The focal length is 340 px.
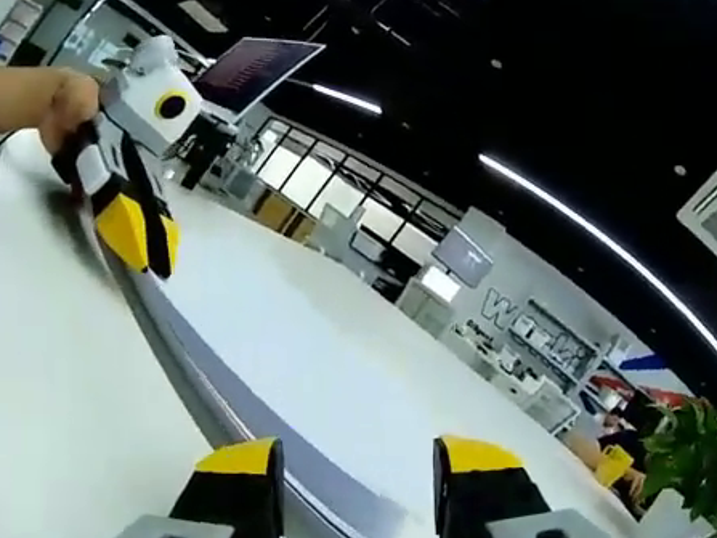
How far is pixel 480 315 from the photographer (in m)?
5.10

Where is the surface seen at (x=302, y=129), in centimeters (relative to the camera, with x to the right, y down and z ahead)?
(-98.5, -249.7, 560.1)

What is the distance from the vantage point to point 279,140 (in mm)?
5632

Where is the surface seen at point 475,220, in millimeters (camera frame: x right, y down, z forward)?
(1955, -828, 5395)

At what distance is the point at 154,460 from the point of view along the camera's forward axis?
0.319 feet

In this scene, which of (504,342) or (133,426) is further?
(504,342)

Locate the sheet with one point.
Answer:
[323,365]

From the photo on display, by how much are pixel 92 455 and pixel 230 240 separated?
1.377 feet

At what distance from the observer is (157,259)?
0.652 ft

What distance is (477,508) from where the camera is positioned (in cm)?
6.0

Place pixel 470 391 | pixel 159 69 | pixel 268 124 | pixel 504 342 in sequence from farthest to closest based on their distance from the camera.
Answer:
pixel 268 124
pixel 504 342
pixel 470 391
pixel 159 69

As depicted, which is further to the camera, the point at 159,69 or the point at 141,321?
the point at 159,69

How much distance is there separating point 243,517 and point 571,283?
18.876 ft

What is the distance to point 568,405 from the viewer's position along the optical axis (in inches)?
74.89

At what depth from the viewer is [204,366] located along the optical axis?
153 mm

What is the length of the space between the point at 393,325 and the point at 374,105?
433.1 centimetres

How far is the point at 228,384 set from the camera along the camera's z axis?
0.16m

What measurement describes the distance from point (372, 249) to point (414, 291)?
209.8cm
